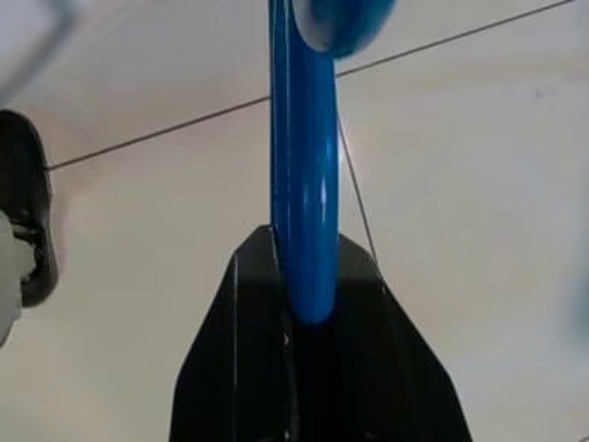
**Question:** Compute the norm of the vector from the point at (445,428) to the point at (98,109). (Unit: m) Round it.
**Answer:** Around 0.57 m.

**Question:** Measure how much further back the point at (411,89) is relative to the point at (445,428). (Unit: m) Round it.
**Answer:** Estimated 0.60 m.

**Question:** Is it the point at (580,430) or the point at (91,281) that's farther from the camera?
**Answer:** It would be the point at (580,430).

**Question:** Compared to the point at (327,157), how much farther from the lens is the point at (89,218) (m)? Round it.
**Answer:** By about 0.54 m.

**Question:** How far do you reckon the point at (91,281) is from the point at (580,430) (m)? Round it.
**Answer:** Close to 0.66 m.

